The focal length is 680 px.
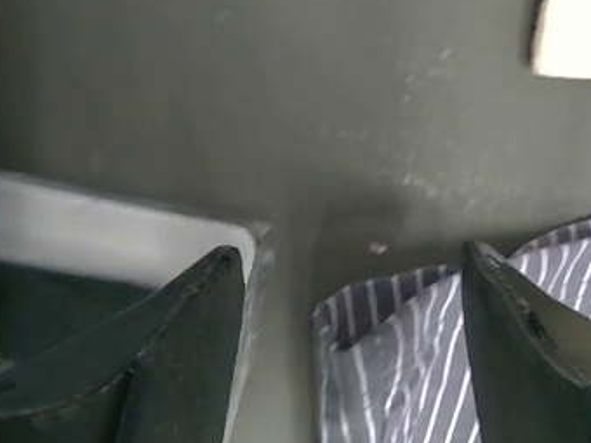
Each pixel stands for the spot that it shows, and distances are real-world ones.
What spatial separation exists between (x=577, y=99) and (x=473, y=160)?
3.2cm

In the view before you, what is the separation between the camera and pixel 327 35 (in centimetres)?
14.5

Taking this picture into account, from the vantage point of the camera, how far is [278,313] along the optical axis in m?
0.164

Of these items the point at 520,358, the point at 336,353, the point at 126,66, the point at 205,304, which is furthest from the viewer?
the point at 336,353

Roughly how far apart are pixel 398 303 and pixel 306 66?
62mm

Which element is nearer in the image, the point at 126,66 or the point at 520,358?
the point at 520,358

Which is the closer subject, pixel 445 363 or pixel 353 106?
pixel 353 106

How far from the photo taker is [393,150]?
15.8 cm

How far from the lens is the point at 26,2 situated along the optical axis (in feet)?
0.429

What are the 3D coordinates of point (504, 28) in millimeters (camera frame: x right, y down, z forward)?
(49, -45, 154)

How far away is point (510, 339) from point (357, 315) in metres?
0.069

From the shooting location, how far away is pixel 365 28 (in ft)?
0.482

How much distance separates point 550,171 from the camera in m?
0.169

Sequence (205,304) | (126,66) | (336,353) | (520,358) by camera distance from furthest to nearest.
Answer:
1. (336,353)
2. (126,66)
3. (205,304)
4. (520,358)

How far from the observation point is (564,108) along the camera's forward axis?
0.539 feet

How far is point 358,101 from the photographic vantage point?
15.2 cm

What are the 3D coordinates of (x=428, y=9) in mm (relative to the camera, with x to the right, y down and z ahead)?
(30, -48, 148)

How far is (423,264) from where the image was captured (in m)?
0.169

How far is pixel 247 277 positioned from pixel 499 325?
0.066 metres

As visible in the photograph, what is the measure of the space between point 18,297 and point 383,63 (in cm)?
9.1

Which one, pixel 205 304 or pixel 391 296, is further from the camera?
pixel 391 296

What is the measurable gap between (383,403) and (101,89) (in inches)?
3.85

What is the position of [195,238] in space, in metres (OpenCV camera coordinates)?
(-0.021, 0.004, 0.150)
